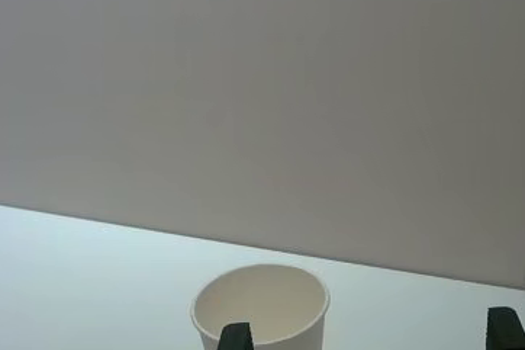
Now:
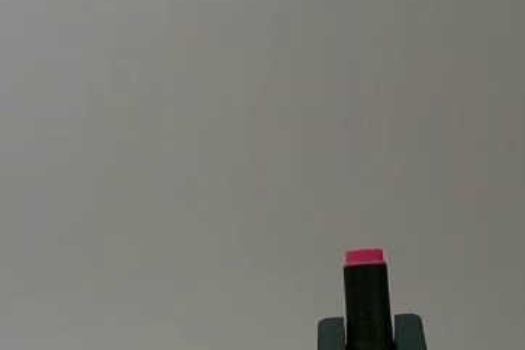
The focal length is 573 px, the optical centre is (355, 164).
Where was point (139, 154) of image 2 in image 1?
[180, 12]
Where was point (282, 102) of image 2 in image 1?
out of view
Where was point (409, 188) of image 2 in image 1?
[367, 63]
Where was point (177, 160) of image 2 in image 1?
[207, 20]
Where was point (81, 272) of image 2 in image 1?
[115, 98]
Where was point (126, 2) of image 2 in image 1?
out of view
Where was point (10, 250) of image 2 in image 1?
[62, 73]
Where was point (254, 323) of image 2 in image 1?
[240, 152]
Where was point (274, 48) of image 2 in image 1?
out of view
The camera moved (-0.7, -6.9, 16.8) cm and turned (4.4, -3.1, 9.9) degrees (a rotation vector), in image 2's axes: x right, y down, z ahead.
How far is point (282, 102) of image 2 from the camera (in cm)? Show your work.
In image 1: out of view, so can't triangulate
Estimated depth ≈ 35.4 cm
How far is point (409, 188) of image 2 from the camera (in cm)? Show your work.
In image 1: (367, 63)
Lens distortion: small
Without the rotation = (367, 63) rotated by (-4.4, 3.1, -9.9) degrees = (384, 104)
Parallax in y = 104 - 188 = -84 px
Pixels from centre = 104 - 164 = -60 px
Depth = (focal length * move down - pixels from centre * move ahead) / parallax = (573 * (-6.9) - (-60) * 16.8) / (-84) = (-3953.7 - (-1008)) / (-84) = -2945.7 / (-84) = 35.1 cm
